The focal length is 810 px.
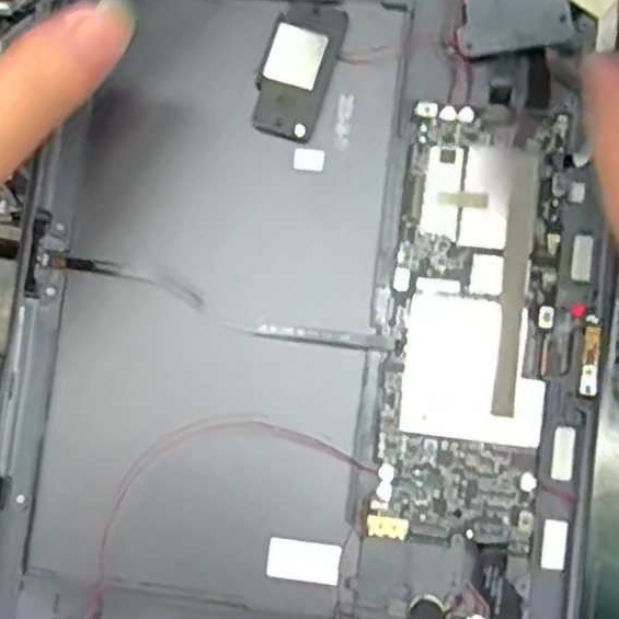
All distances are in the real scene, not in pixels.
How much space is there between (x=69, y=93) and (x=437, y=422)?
129 millimetres

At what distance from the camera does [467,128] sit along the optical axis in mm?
238

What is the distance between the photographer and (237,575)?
0.744 ft

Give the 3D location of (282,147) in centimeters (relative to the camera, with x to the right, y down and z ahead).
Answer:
(-0.8, -4.7, 24.2)

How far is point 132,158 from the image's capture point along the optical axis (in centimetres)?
24.3

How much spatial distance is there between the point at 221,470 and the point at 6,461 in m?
0.062

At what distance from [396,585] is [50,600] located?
99 mm

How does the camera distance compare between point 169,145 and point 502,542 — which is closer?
point 502,542

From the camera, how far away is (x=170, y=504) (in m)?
0.229

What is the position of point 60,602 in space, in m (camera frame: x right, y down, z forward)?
(-0.072, 0.085, 0.229)

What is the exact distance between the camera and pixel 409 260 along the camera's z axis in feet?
0.767

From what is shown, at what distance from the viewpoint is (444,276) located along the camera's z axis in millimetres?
233

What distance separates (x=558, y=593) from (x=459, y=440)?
48mm

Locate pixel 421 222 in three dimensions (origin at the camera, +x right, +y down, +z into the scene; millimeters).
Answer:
(32, -24, 235)

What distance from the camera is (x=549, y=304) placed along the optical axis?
0.231 meters

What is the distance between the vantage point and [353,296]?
9.30 inches

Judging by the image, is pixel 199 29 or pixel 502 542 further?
pixel 199 29

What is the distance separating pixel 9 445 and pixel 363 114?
0.462 ft

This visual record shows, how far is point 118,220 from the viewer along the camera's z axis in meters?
0.242

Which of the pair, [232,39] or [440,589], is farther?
[232,39]

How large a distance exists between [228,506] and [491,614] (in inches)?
3.07
